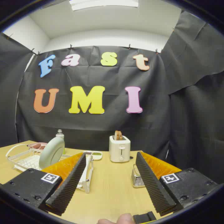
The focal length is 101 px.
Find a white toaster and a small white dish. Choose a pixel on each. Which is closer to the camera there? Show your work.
White toaster: pixel (119, 148), depth ≈ 56.8 cm
Small white dish: pixel (96, 155), depth ≈ 66.0 cm
Comparison: 56.8 < 66.0
Closer: white toaster
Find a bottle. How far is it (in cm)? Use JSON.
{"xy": [60, 134], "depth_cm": 65.0}
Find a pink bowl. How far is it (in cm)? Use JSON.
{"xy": [37, 145], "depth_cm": 62.4}
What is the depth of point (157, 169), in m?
0.09
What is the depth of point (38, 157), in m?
0.43
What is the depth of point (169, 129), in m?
0.93
